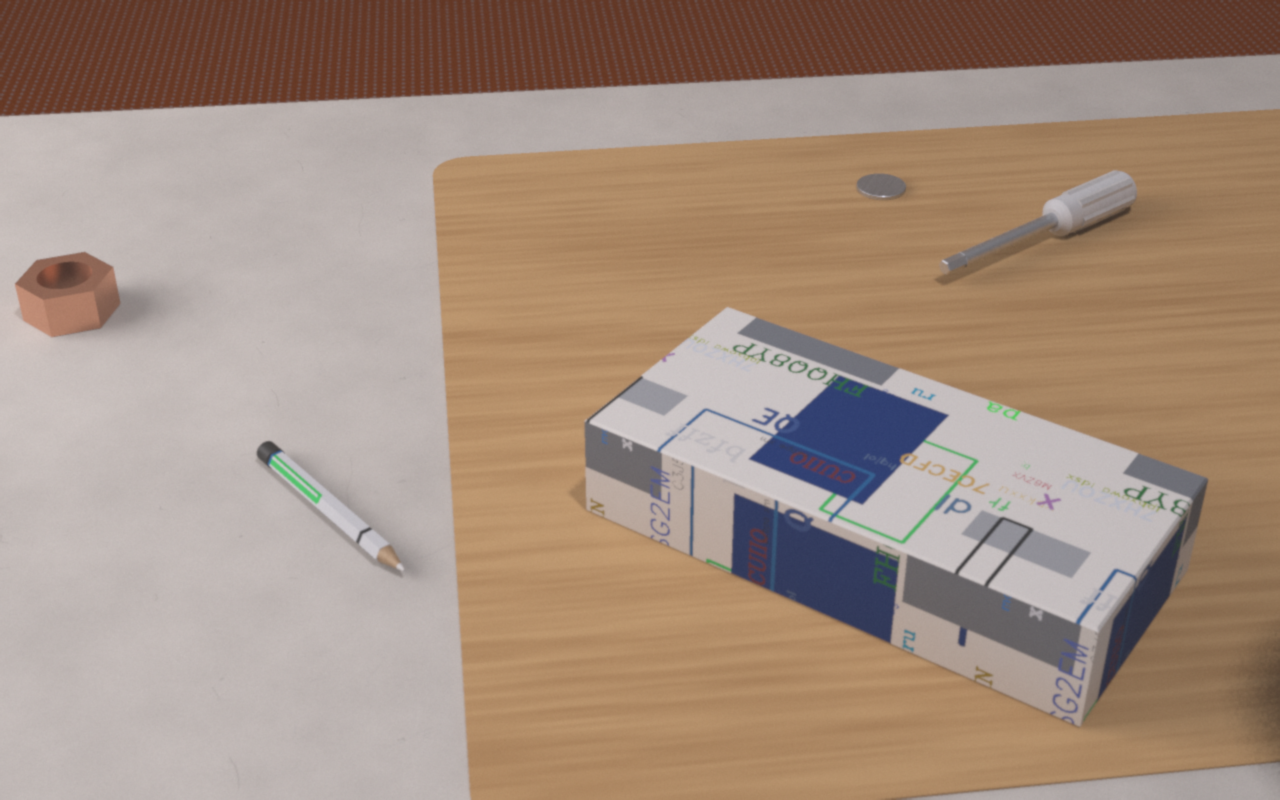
Query: how far between the coin at [881, 186] and the screwdriver at [1058, 217]
(a) 81 millimetres
(b) 51 millimetres
Result: a
Query: How far is pixel [963, 262] from me, looking through this camera?
(a) 370 millimetres
(b) 699 millimetres
(c) 195 millimetres
Result: b
Query: Assess if the nut at [68, 294] is at a larger distance from the camera than the pencil at [328, 504].
(a) Yes
(b) No
Result: a
Query: Please tell me whether the coin at [881, 186] or pixel [751, 320] is farther from the camera.
(a) pixel [751, 320]
(b) the coin at [881, 186]
Result: b
Query: Between the nut at [68, 294] and pixel [947, 601], what's the distance?
(a) 69 millimetres
(b) 120 millimetres
(c) 358 millimetres
(d) 207 millimetres
Result: c
